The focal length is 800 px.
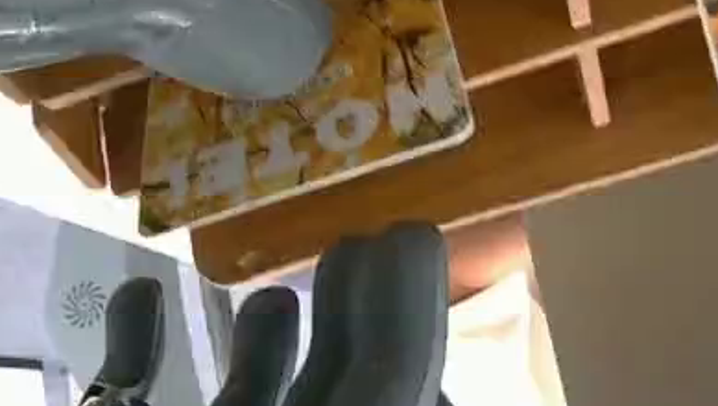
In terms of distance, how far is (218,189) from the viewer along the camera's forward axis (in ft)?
0.40

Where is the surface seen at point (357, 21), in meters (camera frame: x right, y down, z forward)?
(-0.001, -0.029, 0.130)

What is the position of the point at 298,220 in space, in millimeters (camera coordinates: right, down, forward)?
(-13, 4, 173)

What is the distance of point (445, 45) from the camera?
0.12m

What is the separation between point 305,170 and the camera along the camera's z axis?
0.12 m

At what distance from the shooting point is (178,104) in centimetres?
13.4

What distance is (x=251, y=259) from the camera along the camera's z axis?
0.568 feet

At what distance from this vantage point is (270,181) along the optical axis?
118mm

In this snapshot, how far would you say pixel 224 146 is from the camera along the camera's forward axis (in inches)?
4.93

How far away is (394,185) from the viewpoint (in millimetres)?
170

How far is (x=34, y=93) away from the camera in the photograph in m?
0.14

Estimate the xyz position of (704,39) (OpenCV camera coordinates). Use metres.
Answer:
(0.070, -0.033, 0.167)
